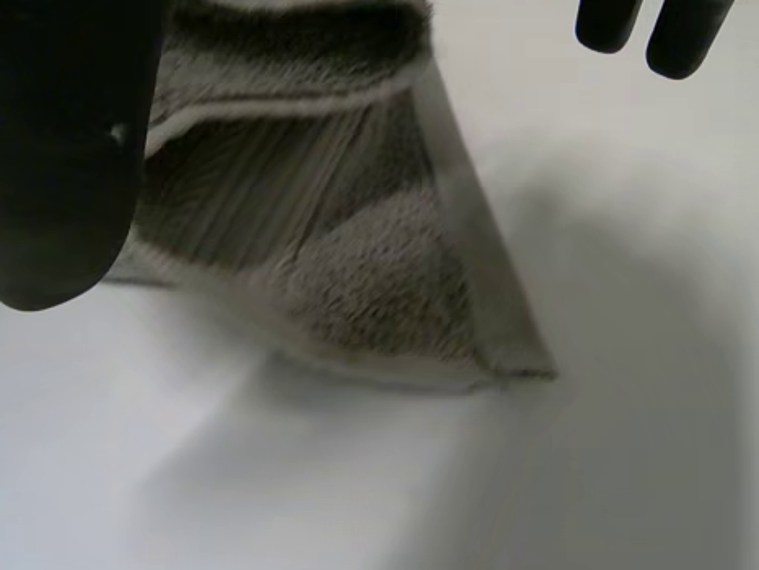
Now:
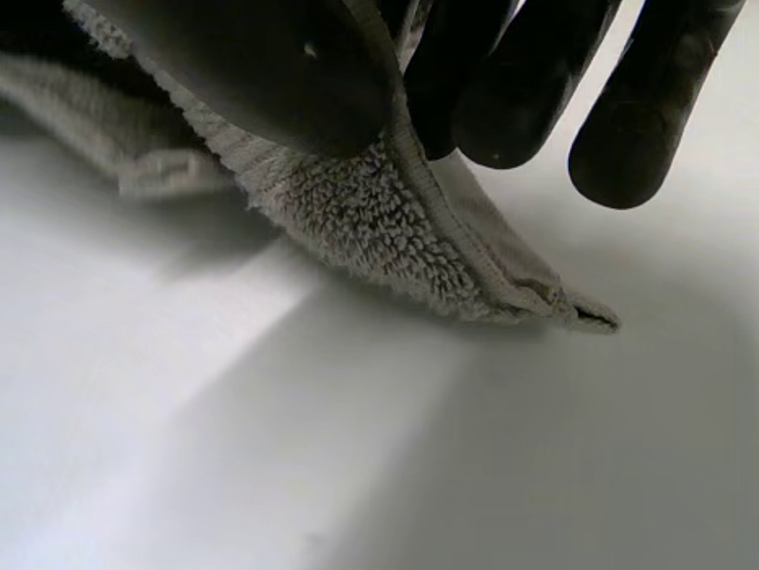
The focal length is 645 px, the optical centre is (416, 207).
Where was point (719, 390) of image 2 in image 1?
[703, 367]
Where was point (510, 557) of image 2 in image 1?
[551, 494]
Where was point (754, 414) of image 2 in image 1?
[730, 386]
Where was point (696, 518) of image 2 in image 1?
[683, 464]
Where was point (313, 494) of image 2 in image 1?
[405, 454]
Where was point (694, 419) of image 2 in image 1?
[684, 391]
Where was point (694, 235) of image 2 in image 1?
[687, 236]
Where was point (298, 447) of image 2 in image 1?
[389, 420]
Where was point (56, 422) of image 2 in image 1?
[207, 407]
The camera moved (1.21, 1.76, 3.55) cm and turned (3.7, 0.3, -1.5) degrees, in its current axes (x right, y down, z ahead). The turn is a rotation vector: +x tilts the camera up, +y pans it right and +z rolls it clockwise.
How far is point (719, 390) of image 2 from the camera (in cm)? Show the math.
In image 1: (703, 367)
Lens distortion: small
Without the rotation = (703, 367) rotated by (-3.7, -0.3, 1.5) degrees = (699, 419)
Parallax in y = 419 - 390 = 29 px
Pixels from centre = 419 - 207 = 212 px
Depth = (focal length · move down - pixels from centre · move ahead) / parallax = (645 · 1.76 - 212 · 3.55) / 29 = (1135.2 - 752.6) / 29 = 382.6 / 29 = 13.2 cm
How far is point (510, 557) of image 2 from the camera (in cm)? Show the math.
In image 1: (551, 494)
Lens distortion: small
Without the rotation = (551, 494) rotated by (-3.7, -0.3, 1.5) degrees = (543, 549)
Parallax in x = 543 - 510 = 33 px
Pixels from centre = 543 - 416 = 127 px
Depth = (focal length · move right - pixels from centre · move ahead) / parallax = (645 · 1.21 - 127 · 3.55) / 33 = (780.45 - 450.85) / 33 = 329.6 / 33 = 10.0 cm
